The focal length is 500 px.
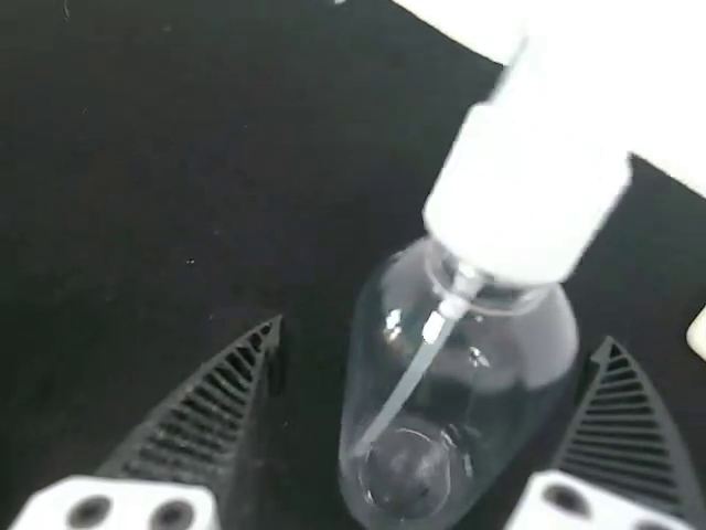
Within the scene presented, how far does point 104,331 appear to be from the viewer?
0.190 meters

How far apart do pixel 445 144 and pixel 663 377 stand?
14.9 cm

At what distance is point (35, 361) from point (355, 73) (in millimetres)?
216

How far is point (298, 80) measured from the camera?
28.2cm

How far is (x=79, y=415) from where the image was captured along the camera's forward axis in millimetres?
173

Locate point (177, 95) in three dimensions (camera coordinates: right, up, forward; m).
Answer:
(-0.089, 0.086, 0.263)

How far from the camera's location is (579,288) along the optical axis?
231 mm

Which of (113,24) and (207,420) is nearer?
(207,420)

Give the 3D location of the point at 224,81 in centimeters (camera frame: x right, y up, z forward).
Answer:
(-6.7, 9.8, 27.4)

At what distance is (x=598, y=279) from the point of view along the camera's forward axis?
0.235m

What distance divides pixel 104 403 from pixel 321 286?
0.092 meters

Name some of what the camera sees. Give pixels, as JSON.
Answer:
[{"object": "clear bottle", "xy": [463, 377]}]

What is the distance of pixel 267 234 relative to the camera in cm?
22.4

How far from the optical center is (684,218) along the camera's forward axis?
0.264m

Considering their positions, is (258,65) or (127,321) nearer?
(127,321)

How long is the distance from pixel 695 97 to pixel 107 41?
31.8cm

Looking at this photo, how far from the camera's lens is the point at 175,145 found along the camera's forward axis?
0.805 feet
